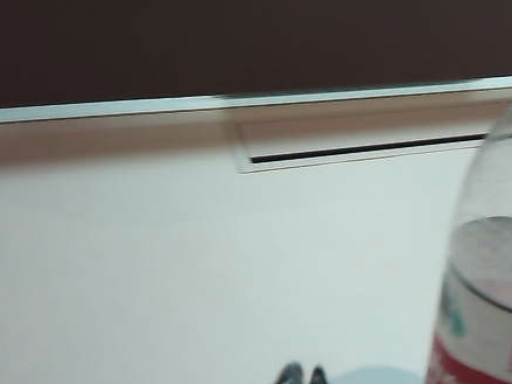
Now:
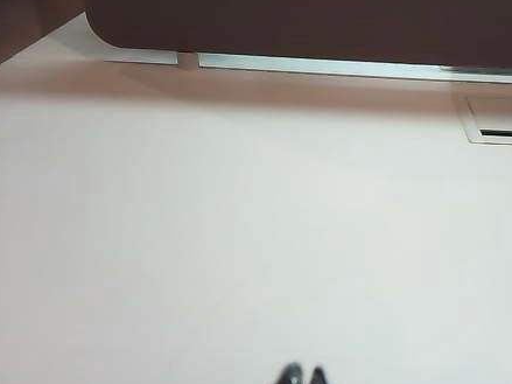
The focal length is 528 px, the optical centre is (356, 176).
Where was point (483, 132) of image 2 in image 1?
[254, 160]
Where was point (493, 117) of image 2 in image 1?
[264, 142]
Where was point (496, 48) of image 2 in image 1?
[259, 74]
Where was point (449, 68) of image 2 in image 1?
[219, 96]
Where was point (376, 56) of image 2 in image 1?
[137, 94]
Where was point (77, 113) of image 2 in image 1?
out of view
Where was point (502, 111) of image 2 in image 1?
[272, 135]
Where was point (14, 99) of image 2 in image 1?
out of view
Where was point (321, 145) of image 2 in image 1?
[78, 203]
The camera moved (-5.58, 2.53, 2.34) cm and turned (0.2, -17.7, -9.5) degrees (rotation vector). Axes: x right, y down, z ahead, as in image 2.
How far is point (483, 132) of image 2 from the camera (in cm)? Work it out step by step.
Same point in image 1: (254, 160)
Lens distortion: small
With the camera's turn undone = (254, 160) rotated by (-0.2, 17.7, 9.5) degrees = (422, 159)
Parallax in x = 422 - 483 = -61 px
Pixels from centre = 422 - 356 = 66 px
Depth = (focal length * move right - pixels from centre * move ahead) / parallax = (528 * (-5.58) - 66 * 2.34) / (-61) = (-2946.24 - 154.44) / (-61) = -3100.68 / (-61) = 50.8 cm
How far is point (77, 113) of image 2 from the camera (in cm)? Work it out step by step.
Same point in image 1: out of view, so can't triangulate
Depth by eye ~ 50.4 cm
